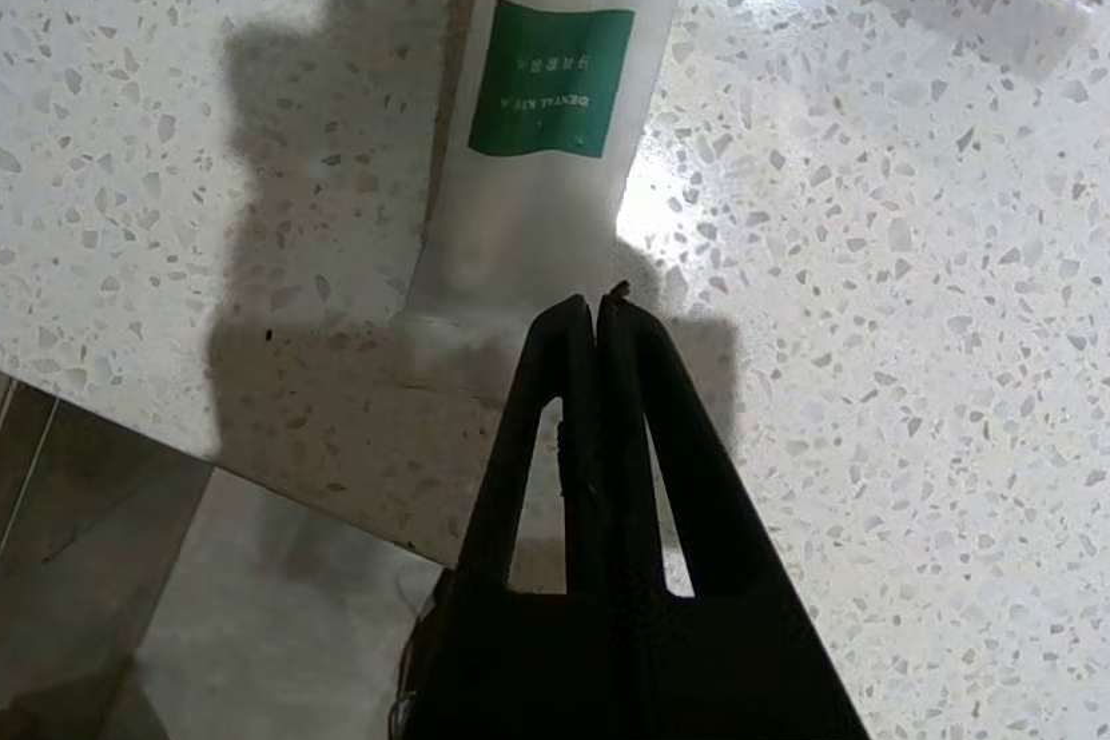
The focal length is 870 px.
**How wide does the hand have to open to take the green label?**
2.5 cm

